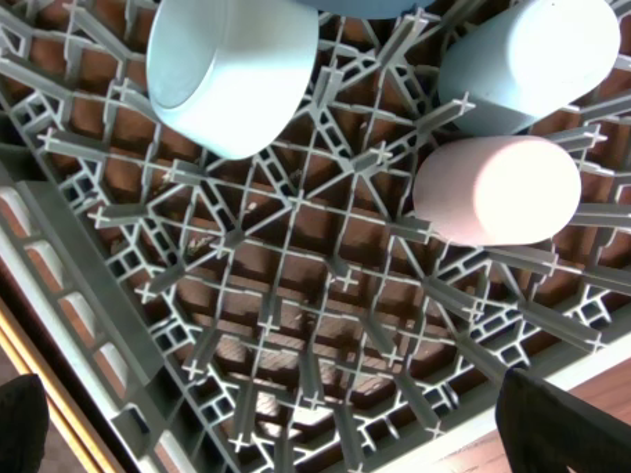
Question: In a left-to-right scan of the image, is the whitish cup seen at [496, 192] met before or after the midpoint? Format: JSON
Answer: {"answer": "after"}

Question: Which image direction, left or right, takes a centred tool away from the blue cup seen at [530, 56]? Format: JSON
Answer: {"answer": "left"}

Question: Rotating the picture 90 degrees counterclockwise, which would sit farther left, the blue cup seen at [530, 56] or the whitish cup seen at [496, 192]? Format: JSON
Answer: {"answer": "the blue cup"}

